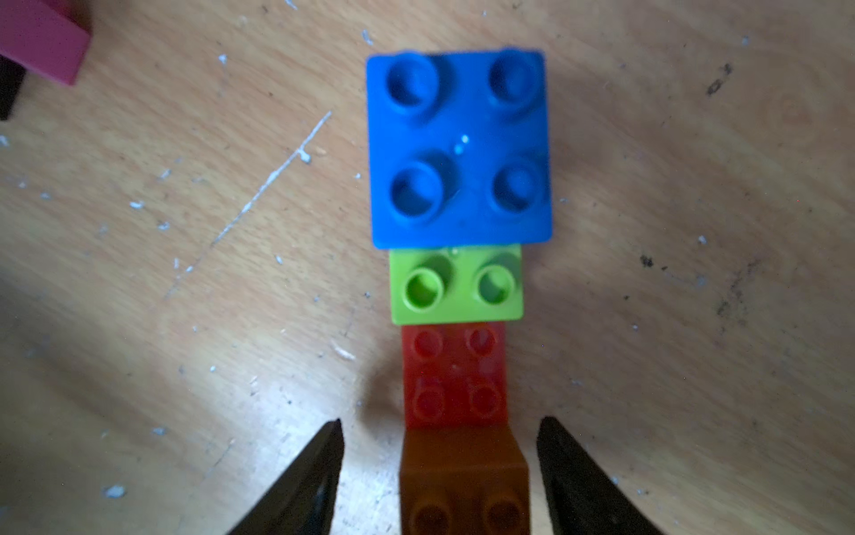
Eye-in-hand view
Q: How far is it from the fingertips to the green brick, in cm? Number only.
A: 5.2
